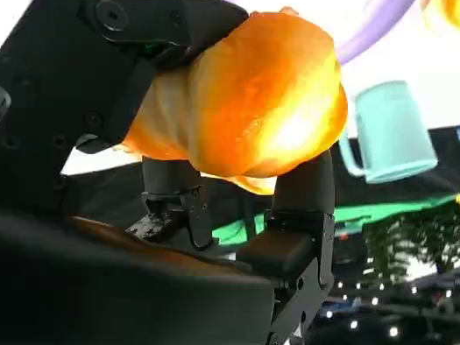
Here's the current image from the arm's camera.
From the image, the width of the mug is estimated at 89 mm.
